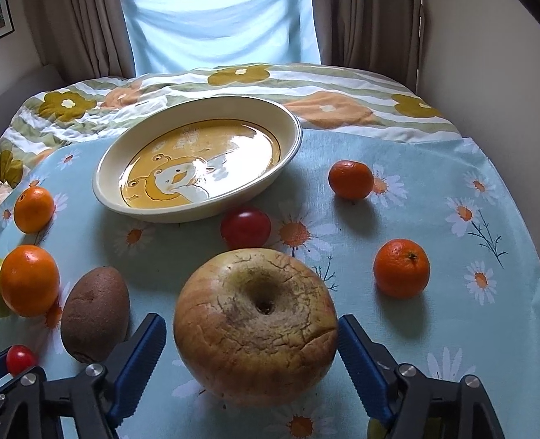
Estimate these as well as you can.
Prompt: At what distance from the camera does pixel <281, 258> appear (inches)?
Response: I'd say 4.2 inches.

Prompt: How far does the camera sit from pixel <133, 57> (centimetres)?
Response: Close to 119.1 centimetres.

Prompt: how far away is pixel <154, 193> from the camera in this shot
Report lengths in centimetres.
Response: 21.0 centimetres.

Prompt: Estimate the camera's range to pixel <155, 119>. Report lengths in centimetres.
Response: About 26.7 centimetres from the camera.

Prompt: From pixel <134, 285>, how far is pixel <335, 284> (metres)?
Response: ~0.138 metres

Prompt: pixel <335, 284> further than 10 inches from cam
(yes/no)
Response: No

